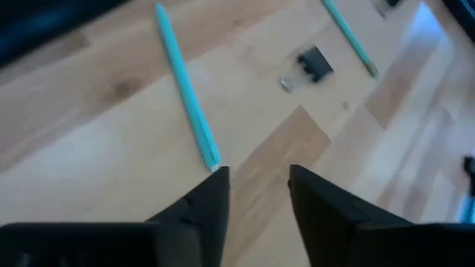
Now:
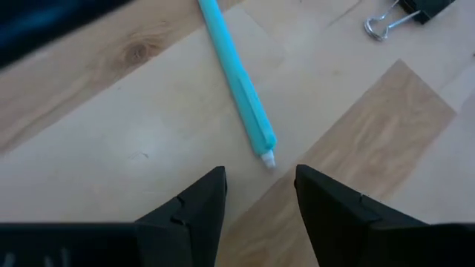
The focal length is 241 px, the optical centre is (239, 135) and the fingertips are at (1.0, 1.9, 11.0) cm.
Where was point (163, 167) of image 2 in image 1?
[140, 174]
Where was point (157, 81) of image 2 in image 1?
[138, 112]
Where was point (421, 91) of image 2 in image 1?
[312, 127]
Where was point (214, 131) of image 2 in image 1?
[177, 149]
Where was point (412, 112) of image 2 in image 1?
[305, 140]
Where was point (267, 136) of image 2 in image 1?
[214, 155]
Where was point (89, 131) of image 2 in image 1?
[84, 148]
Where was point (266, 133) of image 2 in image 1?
[213, 152]
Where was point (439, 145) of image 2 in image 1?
[320, 162]
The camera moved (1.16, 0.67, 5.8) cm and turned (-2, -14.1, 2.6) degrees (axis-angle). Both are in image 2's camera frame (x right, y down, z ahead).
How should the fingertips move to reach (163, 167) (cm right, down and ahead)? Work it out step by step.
Match in image 1: (140, 174)
Lens distortion: small
Without the rotation = (140, 174) rotated by (2, 14.1, -2.6) degrees = (206, 166)
Shift in x = 206 − 163 = 43 px
Pixels from centre = 206 − 239 = -33 px
Depth = (focal length × move right − pixels from centre × move ahead) ÷ shift = (241 × 1.16 − (-33) × 5.8) ÷ 43 = (279.56 − (-191.4)) ÷ 43 = 470.96 ÷ 43 = 11.0 cm
Right of the camera = (x − centre x) × depth ÷ focal length = (163 − 239) × 11.0 ÷ 241 = -3.5 cm
Down from the camera = (y − centre y) × depth ÷ focal length = (167 − 135) × 11.0 ÷ 241 = 1.5 cm
From the fingertips = (right, down, depth) − fingertips = (-3.5, 1.5, 11.0) − (1.0, 1.9, 11.0) = (-4.5, -0.4, 0.0) cm
Between the fingers? maybe
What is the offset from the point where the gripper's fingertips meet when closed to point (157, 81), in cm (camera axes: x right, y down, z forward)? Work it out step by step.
Match in image 1: (138, 112)
Lens distortion: small
Without the rotation = (138, 112) rotated by (2, 14.1, -2.6) degrees = (201, 108)
Shift in x = 201 − 157 = 44 px
Pixels from centre = 201 − 239 = -38 px
Depth = (focal length × move right − pixels from centre × move ahead) ÷ shift = (241 × 1.16 − (-38) × 5.8) ÷ 44 = (279.56 − (-220.4)) ÷ 44 = 499.96 ÷ 44 = 11.4 cm
Right of the camera = (x − centre x) × depth ÷ focal length = (157 − 239) × 11.4 ÷ 241 = -3.9 cm
Down from the camera = (y − centre y) × depth ÷ focal length = (81 − 135) × 11.4 ÷ 241 = -2.6 cm
From the fingertips = (right, down, depth) − fingertips = (-3.9, -2.6, 11.4) − (1.0, 1.9, 11.0) = (-4.9, -4.5, 0.4) cm
Between the fingers? no
